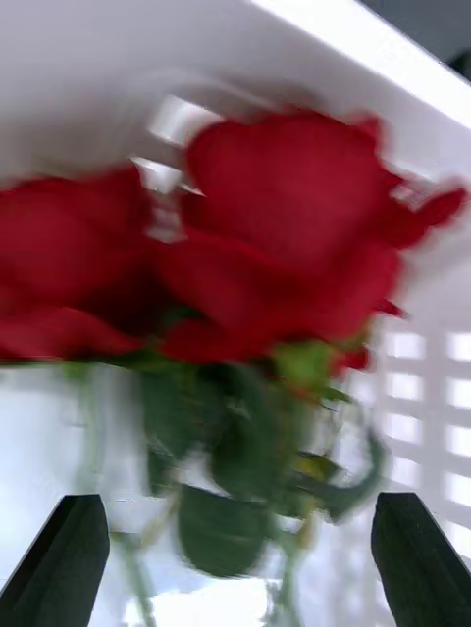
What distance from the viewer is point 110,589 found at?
183mm

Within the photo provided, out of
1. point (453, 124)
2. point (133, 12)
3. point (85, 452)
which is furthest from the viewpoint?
point (85, 452)

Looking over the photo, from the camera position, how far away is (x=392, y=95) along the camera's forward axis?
0.12 metres

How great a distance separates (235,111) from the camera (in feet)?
0.41

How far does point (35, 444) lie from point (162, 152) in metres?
0.14

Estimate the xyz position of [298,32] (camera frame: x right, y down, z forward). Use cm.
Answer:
(1.7, -7.1, 9.6)

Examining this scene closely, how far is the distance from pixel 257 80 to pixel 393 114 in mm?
47

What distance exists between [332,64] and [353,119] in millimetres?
24

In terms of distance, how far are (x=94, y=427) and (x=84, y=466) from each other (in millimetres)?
18

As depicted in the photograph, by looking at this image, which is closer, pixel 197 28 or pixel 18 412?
pixel 197 28

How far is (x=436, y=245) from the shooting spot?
222 millimetres

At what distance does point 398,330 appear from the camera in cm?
26.0

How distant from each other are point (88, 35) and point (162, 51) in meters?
0.02

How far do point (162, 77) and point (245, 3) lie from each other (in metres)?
0.03

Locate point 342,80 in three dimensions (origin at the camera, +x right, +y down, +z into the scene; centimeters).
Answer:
(3.3, -6.9, 11.2)

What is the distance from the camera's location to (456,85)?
0.12 m

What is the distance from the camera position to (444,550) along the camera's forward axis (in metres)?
0.08

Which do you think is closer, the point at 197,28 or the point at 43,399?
the point at 197,28

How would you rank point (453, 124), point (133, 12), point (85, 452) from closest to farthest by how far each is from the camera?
point (133, 12) < point (453, 124) < point (85, 452)

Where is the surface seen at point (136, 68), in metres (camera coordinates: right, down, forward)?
(-0.027, -0.071, 0.109)

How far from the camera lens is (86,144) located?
0.459 feet

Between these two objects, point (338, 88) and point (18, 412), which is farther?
point (18, 412)

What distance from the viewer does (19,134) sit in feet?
0.44
